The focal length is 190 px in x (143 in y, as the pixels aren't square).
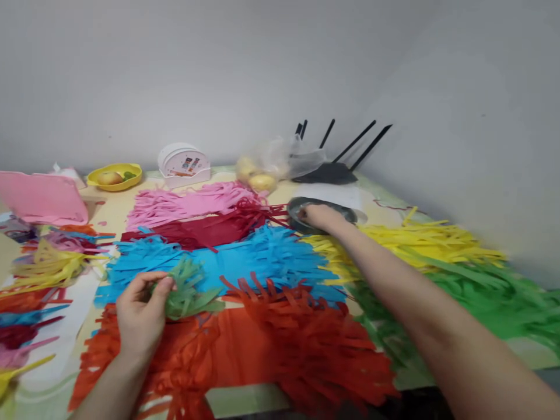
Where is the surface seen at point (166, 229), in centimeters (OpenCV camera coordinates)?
(-28.7, 6.9, 42.4)

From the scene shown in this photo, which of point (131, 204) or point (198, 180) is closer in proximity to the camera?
point (131, 204)

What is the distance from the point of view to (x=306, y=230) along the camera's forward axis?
536 millimetres

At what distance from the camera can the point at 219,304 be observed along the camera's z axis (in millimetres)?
317

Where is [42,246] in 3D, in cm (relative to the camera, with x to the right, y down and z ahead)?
(-49.0, 10.6, 24.4)

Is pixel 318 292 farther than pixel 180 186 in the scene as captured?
No

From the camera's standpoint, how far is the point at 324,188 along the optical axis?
0.711 m

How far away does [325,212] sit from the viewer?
490 mm

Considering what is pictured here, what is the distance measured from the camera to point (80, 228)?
33.6 centimetres

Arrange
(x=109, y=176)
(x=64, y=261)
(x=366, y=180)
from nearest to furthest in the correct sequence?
(x=64, y=261), (x=109, y=176), (x=366, y=180)

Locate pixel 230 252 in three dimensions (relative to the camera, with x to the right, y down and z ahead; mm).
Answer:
(-107, 130, 417)

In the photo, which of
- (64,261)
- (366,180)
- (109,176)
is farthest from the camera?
(366,180)

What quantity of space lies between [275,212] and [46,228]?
66.4 cm

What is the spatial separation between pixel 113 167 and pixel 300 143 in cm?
65.7

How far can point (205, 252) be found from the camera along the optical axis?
1.315 ft

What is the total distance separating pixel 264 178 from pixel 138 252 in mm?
449

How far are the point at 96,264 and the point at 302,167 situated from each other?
2.267 ft

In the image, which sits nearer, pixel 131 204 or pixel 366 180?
pixel 131 204

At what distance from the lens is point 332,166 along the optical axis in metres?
0.834

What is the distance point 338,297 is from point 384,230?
254 millimetres

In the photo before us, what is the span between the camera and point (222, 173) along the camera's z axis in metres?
0.696

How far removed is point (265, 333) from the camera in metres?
0.318

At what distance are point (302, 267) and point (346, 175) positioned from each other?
53.1 cm
